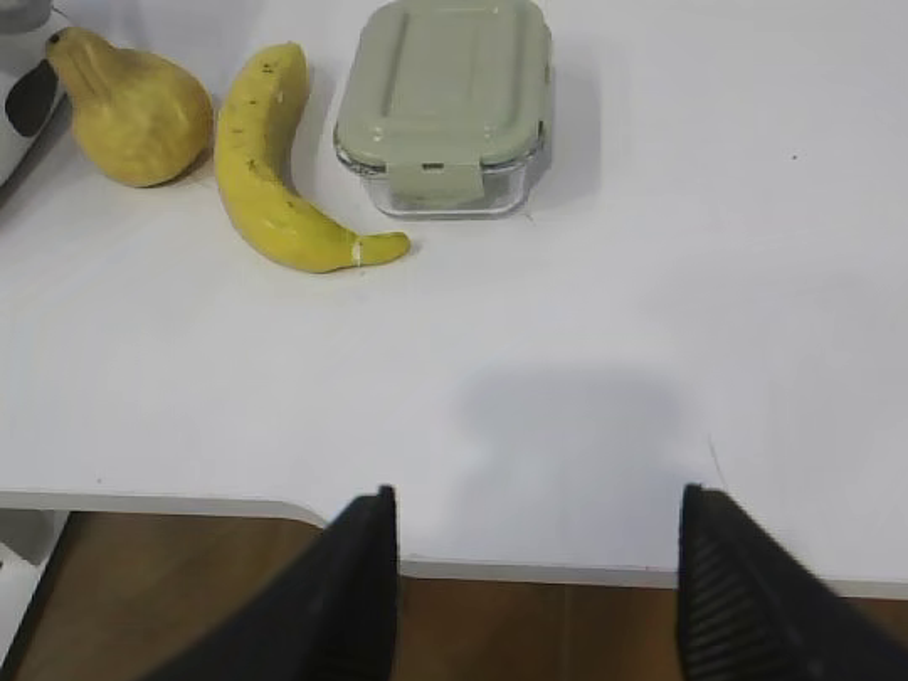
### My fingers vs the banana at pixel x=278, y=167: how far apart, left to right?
0.132 metres to the left, roughly.

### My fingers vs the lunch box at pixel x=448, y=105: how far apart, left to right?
0.036 metres to the left, roughly.

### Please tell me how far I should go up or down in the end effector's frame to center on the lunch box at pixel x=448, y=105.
Looks like 0.025 metres up.

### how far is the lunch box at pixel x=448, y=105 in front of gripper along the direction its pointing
0.330 metres forward.

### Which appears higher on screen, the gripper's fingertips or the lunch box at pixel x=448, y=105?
In the shot, the lunch box at pixel x=448, y=105 appears higher than the gripper's fingertips.

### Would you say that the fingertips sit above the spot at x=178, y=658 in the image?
Yes.

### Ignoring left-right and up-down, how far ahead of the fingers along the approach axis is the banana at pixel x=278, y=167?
0.360 metres or so.

